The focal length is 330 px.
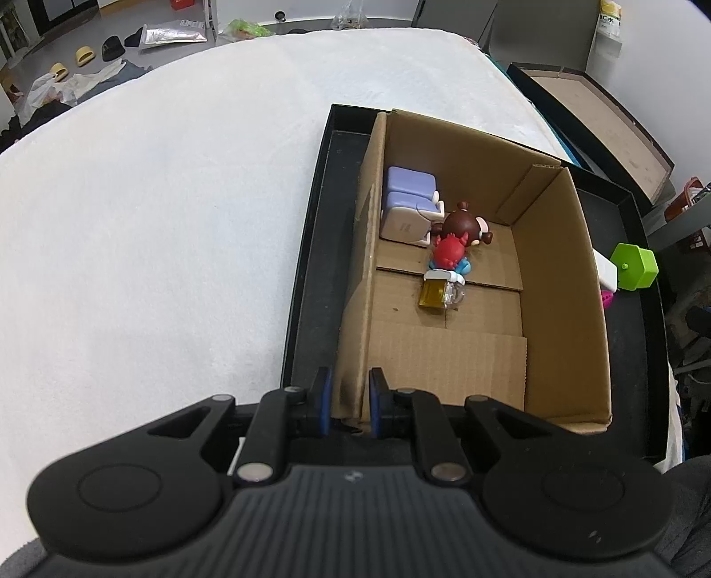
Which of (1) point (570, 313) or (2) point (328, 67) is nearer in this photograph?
(1) point (570, 313)

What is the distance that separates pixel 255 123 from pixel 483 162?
0.242 m

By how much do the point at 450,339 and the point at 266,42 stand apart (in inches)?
18.99

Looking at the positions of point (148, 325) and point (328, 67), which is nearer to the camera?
point (148, 325)

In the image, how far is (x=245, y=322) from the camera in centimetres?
24.6

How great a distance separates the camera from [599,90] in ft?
1.888

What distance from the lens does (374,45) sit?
16.01 inches

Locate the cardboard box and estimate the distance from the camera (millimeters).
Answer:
(556, 276), 225 millimeters

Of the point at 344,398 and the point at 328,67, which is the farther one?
the point at 328,67

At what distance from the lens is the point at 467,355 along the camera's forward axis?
0.246 meters

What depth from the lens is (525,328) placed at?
0.259 meters

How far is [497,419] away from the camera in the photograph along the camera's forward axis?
0.273ft

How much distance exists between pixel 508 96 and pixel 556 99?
0.408 ft

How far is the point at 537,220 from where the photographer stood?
25.3cm

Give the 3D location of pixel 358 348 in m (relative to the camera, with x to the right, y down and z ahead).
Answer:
(0.004, 0.024, 0.148)

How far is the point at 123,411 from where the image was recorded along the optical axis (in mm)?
206

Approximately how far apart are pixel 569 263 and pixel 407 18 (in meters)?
1.689

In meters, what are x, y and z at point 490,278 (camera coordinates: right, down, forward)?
(0.123, -0.015, 0.272)
